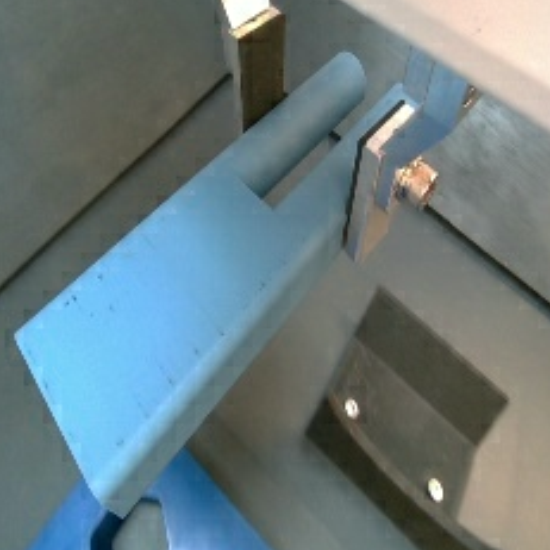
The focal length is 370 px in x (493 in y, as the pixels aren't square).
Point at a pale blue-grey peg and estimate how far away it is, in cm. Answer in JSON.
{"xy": [191, 305], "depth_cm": 11.5}
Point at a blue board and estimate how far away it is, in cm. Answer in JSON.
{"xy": [213, 529], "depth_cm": 21.6}
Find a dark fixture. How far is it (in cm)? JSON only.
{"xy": [417, 436], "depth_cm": 29.7}
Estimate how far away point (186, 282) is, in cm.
11.8
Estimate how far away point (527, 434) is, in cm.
31.7
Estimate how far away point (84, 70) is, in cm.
33.4
